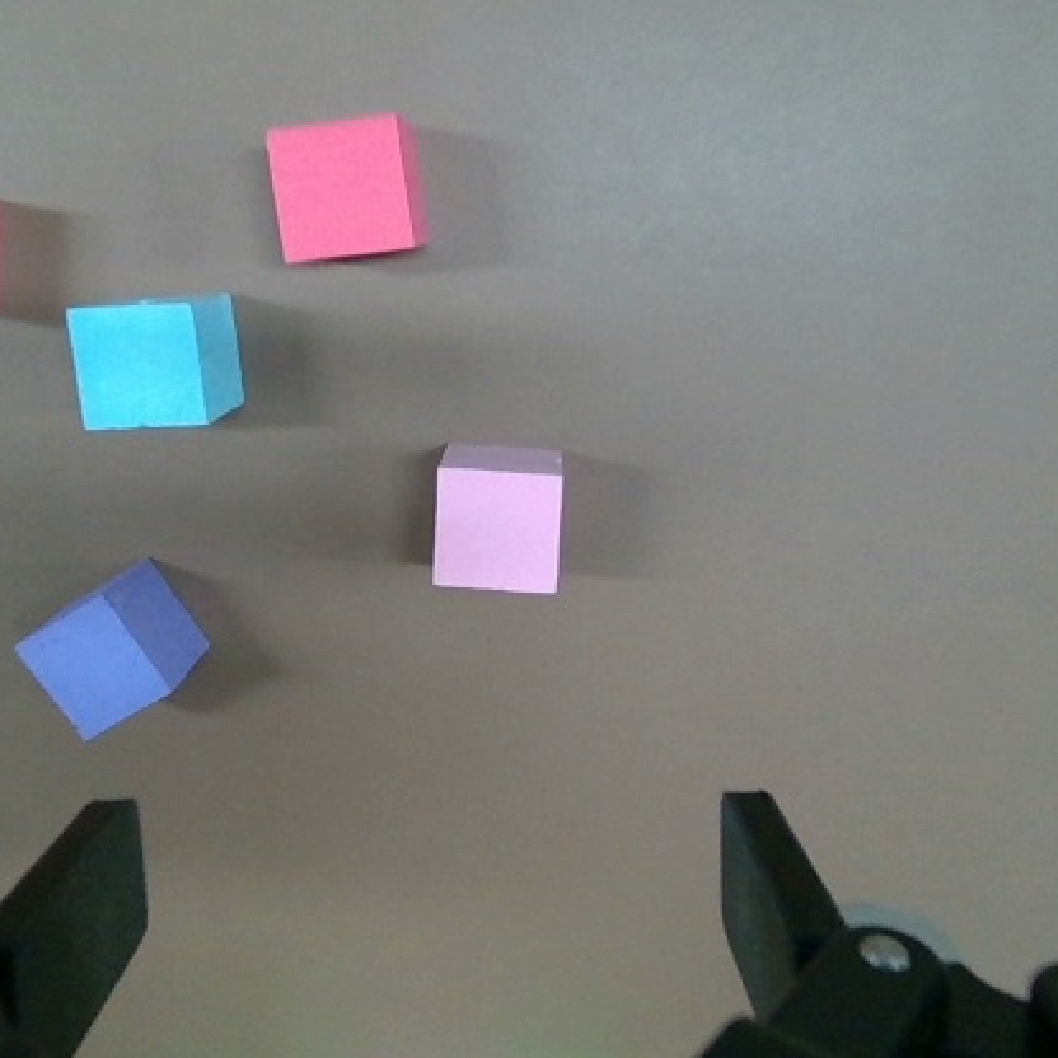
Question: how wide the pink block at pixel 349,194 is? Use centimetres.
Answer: About 6.5 centimeters

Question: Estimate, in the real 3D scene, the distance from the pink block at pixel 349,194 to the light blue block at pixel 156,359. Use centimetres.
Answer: About 12.1 centimeters

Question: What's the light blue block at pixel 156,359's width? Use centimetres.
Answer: About 7.5 centimeters

